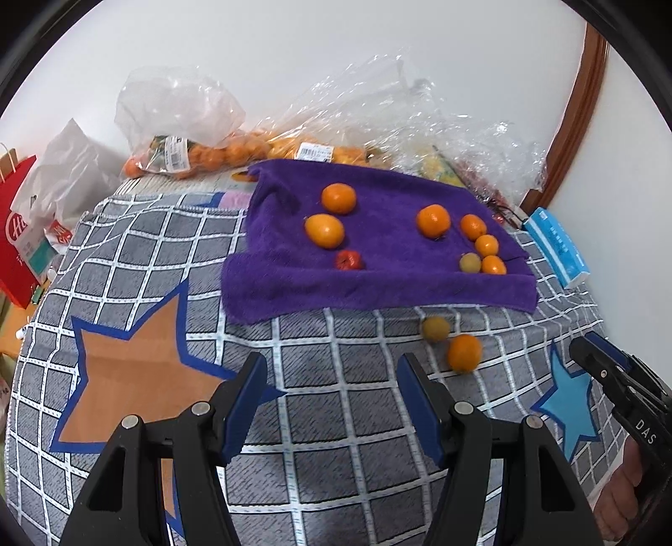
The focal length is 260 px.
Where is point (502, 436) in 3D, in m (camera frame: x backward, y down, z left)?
(-0.061, 0.047, -0.056)

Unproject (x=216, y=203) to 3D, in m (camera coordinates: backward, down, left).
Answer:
(-0.270, -0.104, 0.135)

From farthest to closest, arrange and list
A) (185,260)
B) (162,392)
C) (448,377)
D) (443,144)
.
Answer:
(443,144) > (185,260) > (448,377) > (162,392)

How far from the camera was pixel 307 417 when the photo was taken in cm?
14.9

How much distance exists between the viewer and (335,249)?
0.26 meters

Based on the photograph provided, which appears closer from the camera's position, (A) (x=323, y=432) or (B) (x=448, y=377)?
(A) (x=323, y=432)

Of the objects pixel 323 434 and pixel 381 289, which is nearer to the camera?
pixel 323 434

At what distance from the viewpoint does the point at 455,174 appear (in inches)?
15.23

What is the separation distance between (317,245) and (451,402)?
19.6 centimetres

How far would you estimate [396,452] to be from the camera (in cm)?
14.2

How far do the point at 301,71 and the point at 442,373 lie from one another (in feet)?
1.55

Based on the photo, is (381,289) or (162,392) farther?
(381,289)

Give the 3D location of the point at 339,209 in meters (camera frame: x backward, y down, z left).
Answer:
(-0.288, -0.095, -0.009)

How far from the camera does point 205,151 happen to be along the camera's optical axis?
307 millimetres

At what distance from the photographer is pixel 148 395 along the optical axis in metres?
0.13

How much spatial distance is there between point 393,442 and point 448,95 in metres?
0.56

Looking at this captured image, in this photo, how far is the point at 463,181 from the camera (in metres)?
0.39

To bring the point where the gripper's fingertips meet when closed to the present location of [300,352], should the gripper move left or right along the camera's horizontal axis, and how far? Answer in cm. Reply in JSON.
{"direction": "left", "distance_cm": 2.2}

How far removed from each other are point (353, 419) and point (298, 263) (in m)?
0.12

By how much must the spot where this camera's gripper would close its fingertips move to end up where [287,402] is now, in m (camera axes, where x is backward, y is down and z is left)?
(-0.023, 0.036, 0.028)

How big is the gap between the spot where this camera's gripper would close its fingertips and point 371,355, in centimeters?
7.0

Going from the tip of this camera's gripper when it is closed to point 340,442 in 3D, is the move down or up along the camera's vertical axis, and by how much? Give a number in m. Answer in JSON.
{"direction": "down", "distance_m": 0.059}

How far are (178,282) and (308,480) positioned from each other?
185 millimetres

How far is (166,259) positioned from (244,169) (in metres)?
0.21

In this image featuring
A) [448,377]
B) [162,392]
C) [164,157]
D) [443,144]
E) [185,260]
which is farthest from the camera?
[443,144]

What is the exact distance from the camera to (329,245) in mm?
242

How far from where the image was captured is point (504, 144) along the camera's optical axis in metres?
0.31
